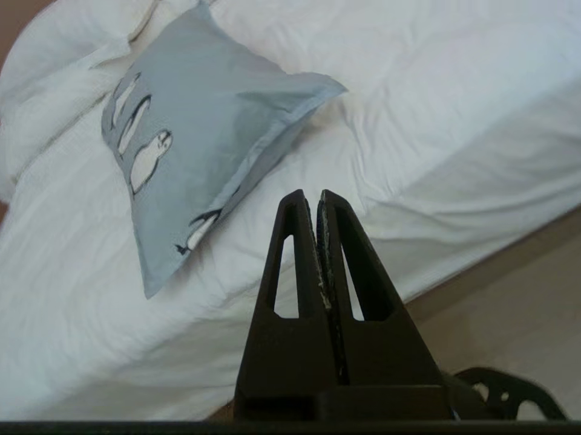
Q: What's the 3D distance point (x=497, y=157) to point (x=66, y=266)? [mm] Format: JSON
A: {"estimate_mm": 793}
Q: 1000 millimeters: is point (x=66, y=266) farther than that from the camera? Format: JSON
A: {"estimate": false}
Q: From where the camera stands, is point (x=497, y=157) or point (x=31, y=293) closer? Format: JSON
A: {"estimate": "point (x=497, y=157)"}
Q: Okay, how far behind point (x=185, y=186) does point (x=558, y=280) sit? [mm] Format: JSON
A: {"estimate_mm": 327}
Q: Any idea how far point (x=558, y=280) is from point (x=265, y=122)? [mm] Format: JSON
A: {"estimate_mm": 756}
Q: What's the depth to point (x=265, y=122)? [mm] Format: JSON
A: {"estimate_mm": 520}
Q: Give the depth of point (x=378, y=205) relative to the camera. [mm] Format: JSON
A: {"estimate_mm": 520}
